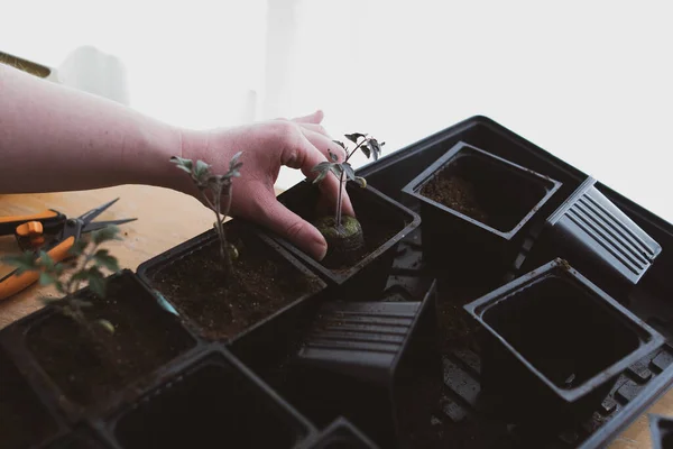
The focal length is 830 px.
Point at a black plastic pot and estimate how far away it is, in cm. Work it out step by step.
Location: (558, 345)
Edge pixels: (483, 345), (661, 345)
Size in the image = 661 - 483 = 178 px
Real size ≈ 10.3 cm
Distance = focal length * real size / size in the image = 830 * 10.3 / 178 = 48.0 cm
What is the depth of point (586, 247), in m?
0.526
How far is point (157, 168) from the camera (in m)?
0.522
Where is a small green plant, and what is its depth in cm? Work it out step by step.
Location: (338, 223)
Edge pixels: (335, 267), (353, 133)
Size in the image = sqrt((353 - 335)^2 + (267 - 133)^2) = 135 px
Real size ≈ 8.8 cm
Distance = focal length * real size / size in the image = 830 * 8.8 / 135 = 54.1 cm
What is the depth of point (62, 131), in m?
0.481
